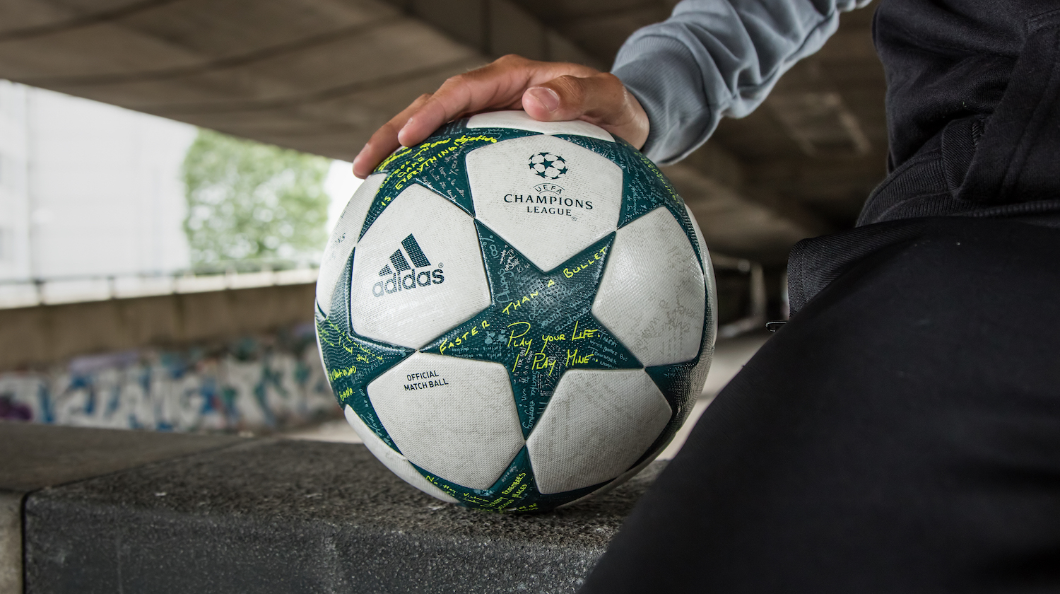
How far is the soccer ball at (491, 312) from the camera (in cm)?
56.8
